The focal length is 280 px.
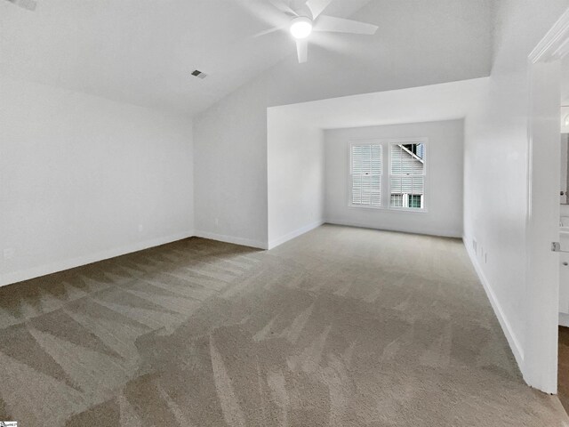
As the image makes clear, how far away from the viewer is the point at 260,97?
4699 millimetres

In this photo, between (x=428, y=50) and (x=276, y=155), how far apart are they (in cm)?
270

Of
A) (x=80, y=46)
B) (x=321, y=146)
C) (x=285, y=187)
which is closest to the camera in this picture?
(x=80, y=46)

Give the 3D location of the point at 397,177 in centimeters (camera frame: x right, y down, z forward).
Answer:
(267, -85, 647)

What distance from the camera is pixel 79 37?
9.97 feet

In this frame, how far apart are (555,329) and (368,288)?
5.65ft

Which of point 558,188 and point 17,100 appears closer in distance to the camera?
point 558,188

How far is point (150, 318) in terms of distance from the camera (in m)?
2.60

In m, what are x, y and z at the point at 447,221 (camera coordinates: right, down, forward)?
(3.52, 0.18, 5.93)

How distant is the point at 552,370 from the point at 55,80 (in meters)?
5.64

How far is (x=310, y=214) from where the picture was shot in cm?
661

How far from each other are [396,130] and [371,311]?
4940 millimetres

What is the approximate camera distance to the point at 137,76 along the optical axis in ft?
12.9

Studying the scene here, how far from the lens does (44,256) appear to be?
12.2 feet

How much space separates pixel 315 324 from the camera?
8.15 feet

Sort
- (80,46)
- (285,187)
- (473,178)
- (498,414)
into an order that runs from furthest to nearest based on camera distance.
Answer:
(285,187) > (473,178) > (80,46) > (498,414)

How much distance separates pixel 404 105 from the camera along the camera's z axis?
4.48 meters

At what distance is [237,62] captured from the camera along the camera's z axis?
421cm

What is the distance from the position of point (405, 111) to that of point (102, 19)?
4598 millimetres

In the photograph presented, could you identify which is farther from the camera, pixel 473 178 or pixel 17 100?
pixel 473 178

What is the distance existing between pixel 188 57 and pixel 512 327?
463cm

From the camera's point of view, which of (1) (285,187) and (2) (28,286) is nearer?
(2) (28,286)

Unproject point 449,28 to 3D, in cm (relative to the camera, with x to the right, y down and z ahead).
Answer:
(191, -214, 319)
